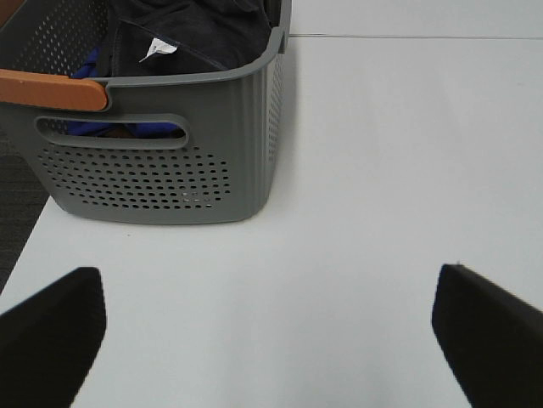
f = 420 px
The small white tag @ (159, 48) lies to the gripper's left.
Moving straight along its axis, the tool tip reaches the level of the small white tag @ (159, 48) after 363mm.
